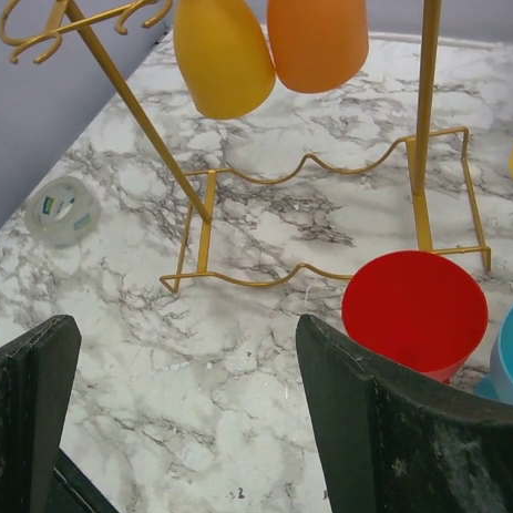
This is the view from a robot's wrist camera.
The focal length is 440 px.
If this photo were turned upside down, would the red cup show up to the left or right of the white tape roll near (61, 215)?
1: left 2: right

1

If the camera panned right, would the red cup's distance from the centre of the view grow?
1: yes 2: no

2

For an observer way out past the red cup and the white tape roll, facing the camera, which would be the foreground object, the white tape roll or the red cup?
1: the white tape roll 2: the red cup

1

A gripper starting at the camera moves straight at a fixed speed. Which of the red cup or the white tape roll takes more time to reach?
1: the red cup 2: the white tape roll

2

Between saying the white tape roll is on the photo's right and saying it is on the photo's left, which is the mistake, the second or the first?
1: the second 2: the first

2

